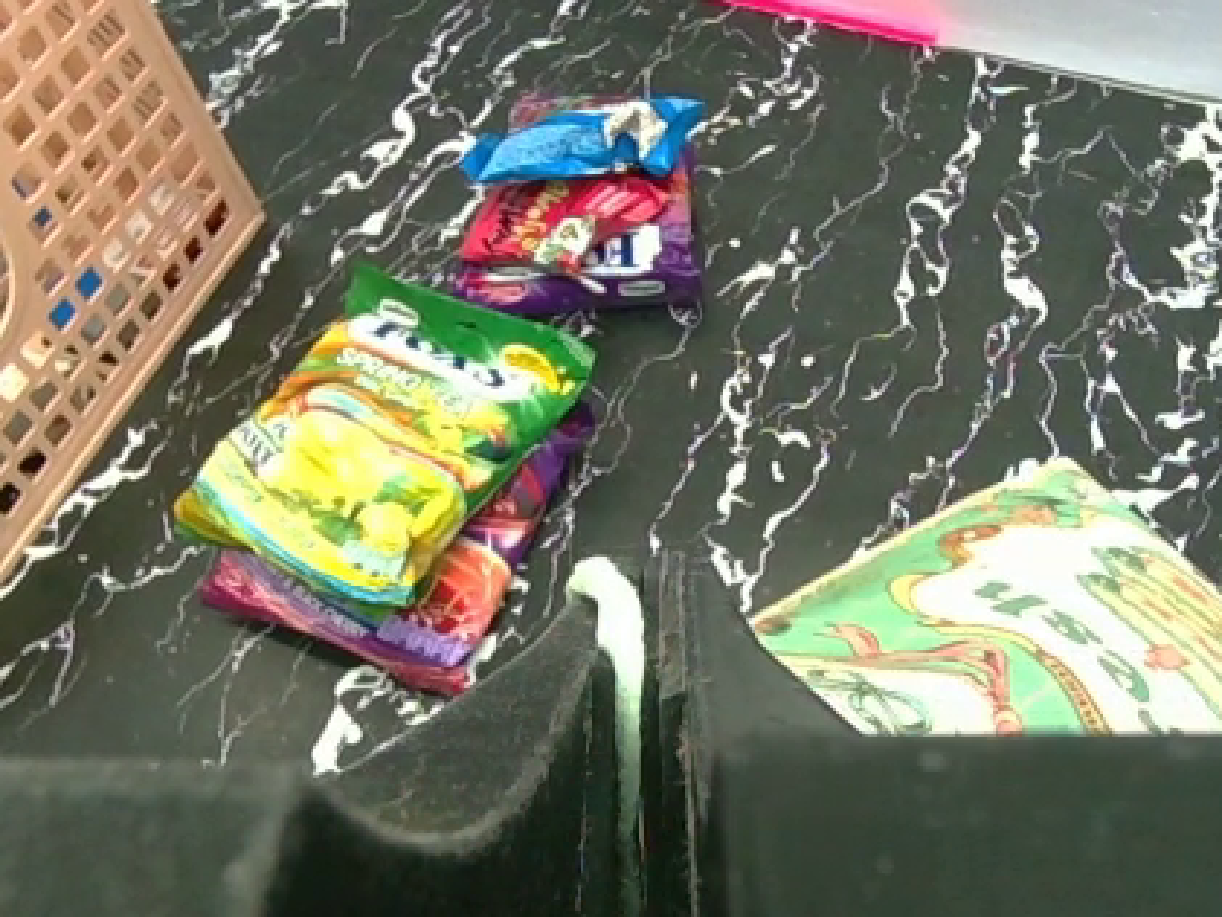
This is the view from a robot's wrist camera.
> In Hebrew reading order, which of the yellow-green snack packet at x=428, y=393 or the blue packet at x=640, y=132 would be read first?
the blue packet
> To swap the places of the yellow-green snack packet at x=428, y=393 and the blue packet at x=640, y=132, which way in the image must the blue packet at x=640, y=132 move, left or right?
left
